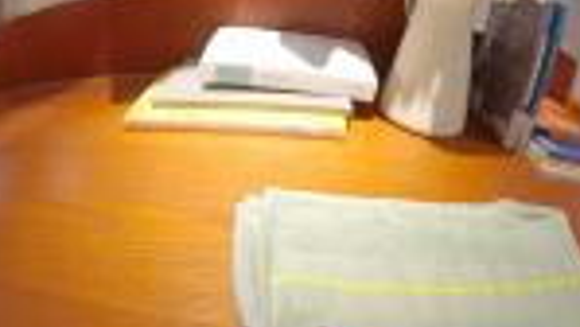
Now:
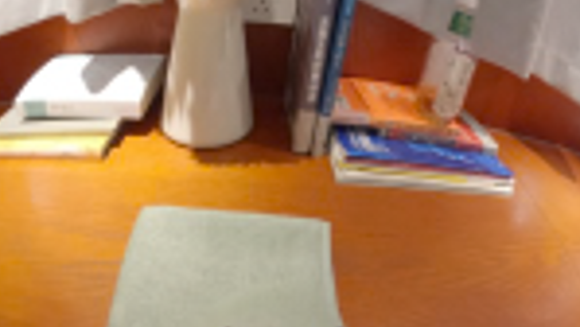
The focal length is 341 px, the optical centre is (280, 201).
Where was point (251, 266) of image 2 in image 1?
[543, 240]
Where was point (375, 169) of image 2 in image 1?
[562, 166]
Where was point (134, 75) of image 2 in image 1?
[348, 57]
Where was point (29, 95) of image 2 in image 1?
[219, 58]
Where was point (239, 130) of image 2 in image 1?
[460, 123]
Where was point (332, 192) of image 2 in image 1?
[540, 184]
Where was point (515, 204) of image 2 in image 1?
out of view
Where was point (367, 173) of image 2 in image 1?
[558, 169]
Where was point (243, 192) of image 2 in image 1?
[493, 180]
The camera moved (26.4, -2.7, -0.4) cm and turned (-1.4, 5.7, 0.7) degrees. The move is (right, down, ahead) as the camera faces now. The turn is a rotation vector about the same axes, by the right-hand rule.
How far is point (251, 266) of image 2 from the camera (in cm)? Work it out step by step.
Match in image 1: (543, 240)
Lens distortion: too large to triangulate
Estimated depth ≈ 29.6 cm
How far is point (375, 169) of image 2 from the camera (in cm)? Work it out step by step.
Match in image 1: (562, 166)
Lens distortion: too large to triangulate
Estimated depth ≈ 41.5 cm
